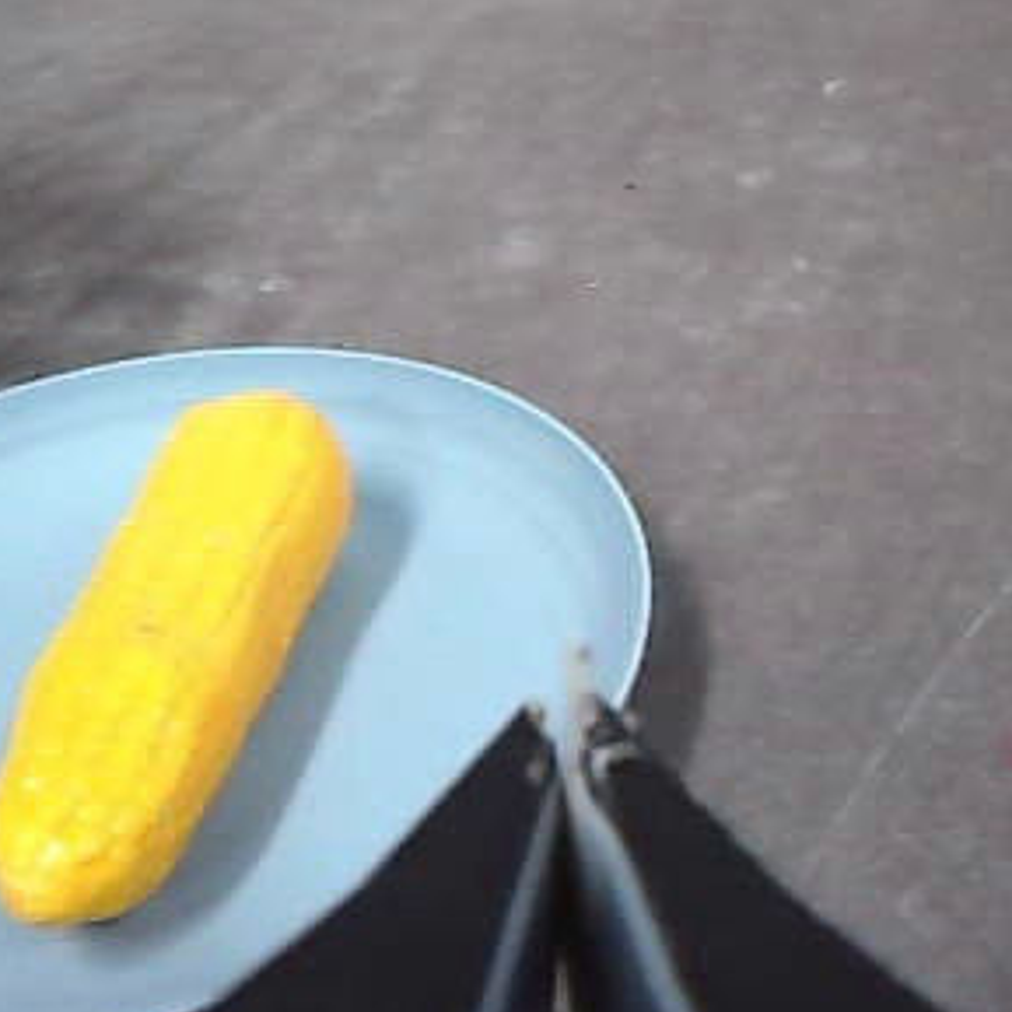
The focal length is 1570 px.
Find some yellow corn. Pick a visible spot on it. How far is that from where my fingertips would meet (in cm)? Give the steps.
Where the fingertips would meet: pixel (566, 740), depth ≈ 13.4 cm
Yellow corn: pixel (162, 667), depth ≈ 27.4 cm
Forward = object depth - fingertip depth = 27.4 - 13.4 = 14.0 cm
Right of the fingertips ≈ -7.0 cm
Down from the fingertips ≈ 1.4 cm
Straight-line distance = √(forward² + right² + down²) = √(14.0² + (-7.0)² + 1.4²) = 15.7 cm
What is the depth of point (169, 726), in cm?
26.7
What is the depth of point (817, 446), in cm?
38.3
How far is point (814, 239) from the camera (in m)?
0.477
